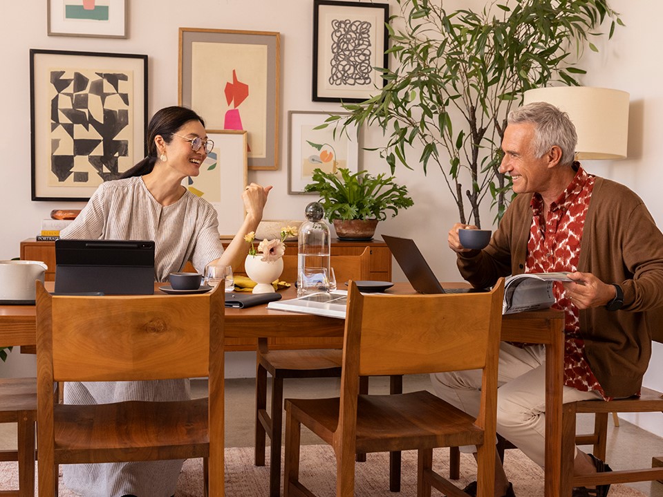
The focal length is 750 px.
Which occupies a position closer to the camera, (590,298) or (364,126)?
(590,298)

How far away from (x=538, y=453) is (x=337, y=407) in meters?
0.67

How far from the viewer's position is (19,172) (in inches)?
170

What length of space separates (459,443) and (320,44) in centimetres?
322

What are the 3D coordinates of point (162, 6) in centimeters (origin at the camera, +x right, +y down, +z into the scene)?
(-99, -142, 440)

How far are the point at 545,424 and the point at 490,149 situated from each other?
292 cm

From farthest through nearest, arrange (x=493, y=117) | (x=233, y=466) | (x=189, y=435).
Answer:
(x=493, y=117), (x=233, y=466), (x=189, y=435)

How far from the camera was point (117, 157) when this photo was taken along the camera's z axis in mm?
4394

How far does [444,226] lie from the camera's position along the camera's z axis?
4.82 metres

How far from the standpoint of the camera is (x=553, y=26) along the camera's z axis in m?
4.15

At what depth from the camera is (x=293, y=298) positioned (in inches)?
85.7

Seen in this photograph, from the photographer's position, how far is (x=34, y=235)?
14.4 ft

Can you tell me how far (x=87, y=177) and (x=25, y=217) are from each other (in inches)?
16.6

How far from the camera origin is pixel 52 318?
1.61m

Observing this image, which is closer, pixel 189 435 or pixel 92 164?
pixel 189 435

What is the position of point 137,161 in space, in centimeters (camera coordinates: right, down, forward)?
(-115, -51, 442)

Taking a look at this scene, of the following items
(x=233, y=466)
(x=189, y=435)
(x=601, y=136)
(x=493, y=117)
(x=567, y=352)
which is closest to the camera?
(x=189, y=435)

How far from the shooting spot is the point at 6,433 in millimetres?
3408

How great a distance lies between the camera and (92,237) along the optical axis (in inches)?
107

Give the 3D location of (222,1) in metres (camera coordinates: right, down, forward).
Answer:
(-0.65, -1.47, 4.46)

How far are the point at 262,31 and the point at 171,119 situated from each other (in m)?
1.88

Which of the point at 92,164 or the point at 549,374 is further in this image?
the point at 92,164

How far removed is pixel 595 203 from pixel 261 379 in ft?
4.54
